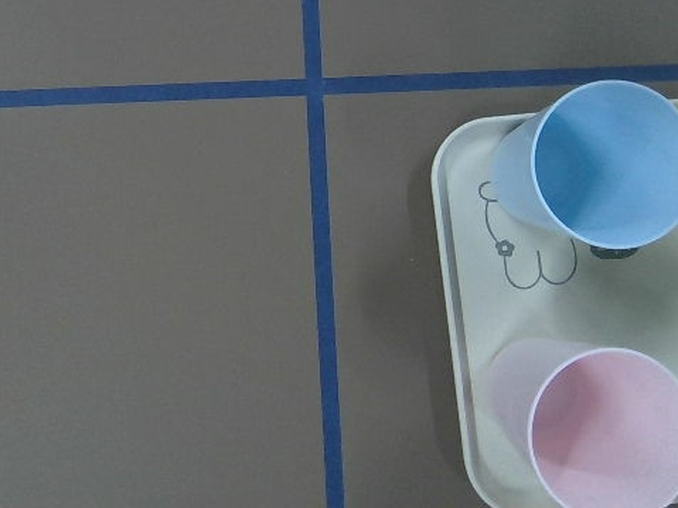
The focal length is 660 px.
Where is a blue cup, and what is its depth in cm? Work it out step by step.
Pixel: (612, 167)
Edge pixels: (553, 104), (650, 242)
Size in the image = √((650 − 553)² + (242 − 104)²) = 169 px
Actual size ≈ 8.4 cm
Distance = focal length × actual size ÷ size in the image = 660 × 8.4 ÷ 169 = 32.8 cm
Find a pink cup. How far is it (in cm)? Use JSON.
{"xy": [612, 425], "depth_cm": 33.7}
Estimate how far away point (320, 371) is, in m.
0.37
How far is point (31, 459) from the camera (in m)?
0.36
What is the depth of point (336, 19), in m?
0.39
